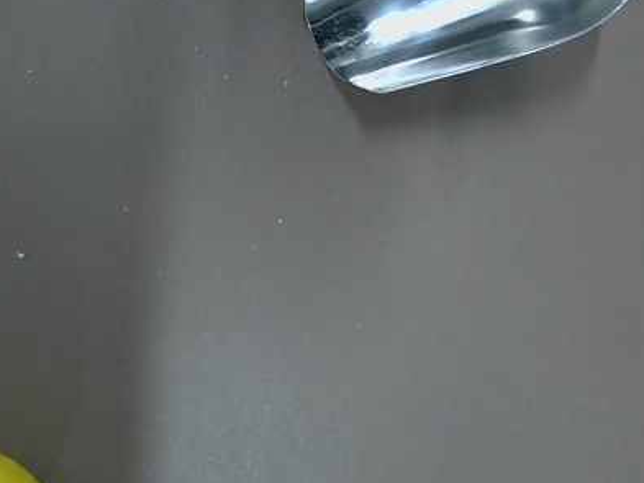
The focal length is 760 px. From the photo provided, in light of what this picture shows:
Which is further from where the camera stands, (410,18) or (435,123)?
(435,123)

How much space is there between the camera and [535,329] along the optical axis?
0.365 m

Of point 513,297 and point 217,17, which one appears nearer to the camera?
point 217,17

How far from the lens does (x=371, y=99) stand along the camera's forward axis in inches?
13.73

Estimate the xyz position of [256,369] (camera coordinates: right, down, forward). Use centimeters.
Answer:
(-3.1, 5.9, 35.7)

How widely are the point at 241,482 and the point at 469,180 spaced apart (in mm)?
177

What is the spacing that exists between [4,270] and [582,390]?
276mm

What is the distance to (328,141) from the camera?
34.9cm

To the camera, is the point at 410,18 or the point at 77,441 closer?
the point at 410,18

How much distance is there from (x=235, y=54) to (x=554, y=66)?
14.9 cm

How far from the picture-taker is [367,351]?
360mm

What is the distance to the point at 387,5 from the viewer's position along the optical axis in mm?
325

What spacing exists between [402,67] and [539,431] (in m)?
0.184

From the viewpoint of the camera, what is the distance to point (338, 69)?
1.113ft

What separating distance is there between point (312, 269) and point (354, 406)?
6.8 centimetres

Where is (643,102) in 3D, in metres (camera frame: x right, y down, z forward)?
(0.152, -0.066, 0.359)

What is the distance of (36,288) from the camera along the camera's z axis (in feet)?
1.133

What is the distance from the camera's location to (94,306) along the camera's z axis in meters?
0.348

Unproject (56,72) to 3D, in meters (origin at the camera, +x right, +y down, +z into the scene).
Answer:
(-0.120, -0.076, 0.337)

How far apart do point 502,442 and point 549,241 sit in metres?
0.099

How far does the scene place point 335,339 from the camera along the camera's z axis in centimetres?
35.8
